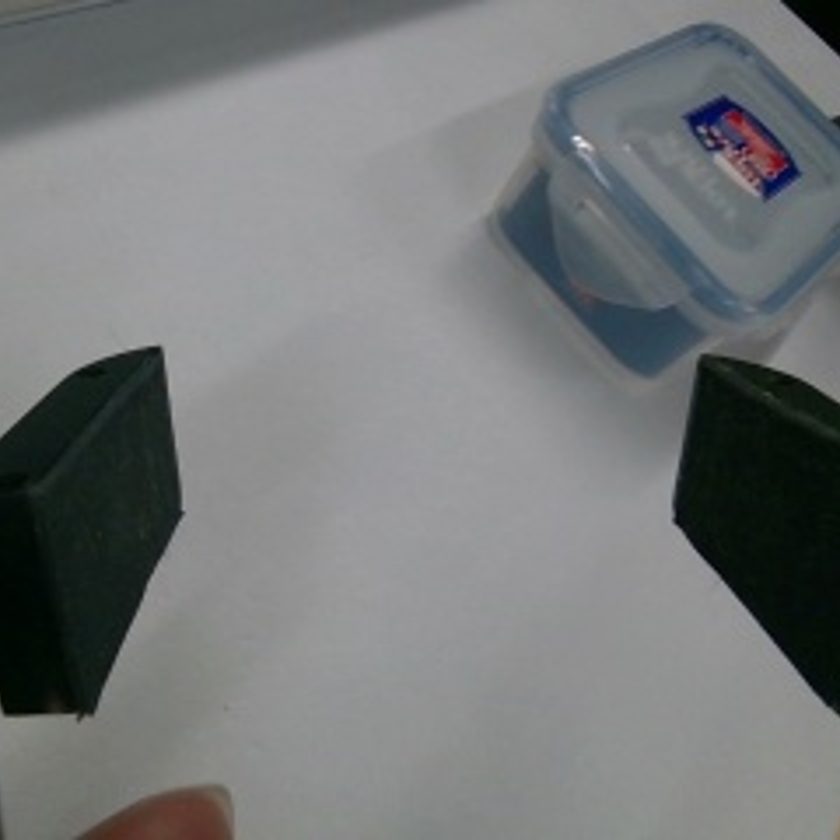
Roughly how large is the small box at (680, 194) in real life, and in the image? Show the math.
Real size ≈ 9.2 cm
Opposite edges: (572, 79), (792, 314)
Size in pixels = sqrt((792 - 572)^2 + (314 - 79)^2) = 322 px
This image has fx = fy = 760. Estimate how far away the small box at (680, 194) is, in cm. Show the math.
Depth = focal length * real size / size in pixels = 760 * 9.2 / 322 = 21.7 cm
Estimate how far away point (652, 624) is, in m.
0.206
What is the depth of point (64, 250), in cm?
19.3
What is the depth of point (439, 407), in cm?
21.4
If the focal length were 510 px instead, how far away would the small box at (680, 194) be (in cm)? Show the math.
Depth = focal length * real size / size in pixels = 510 * 9.2 / 322 = 14.6 cm
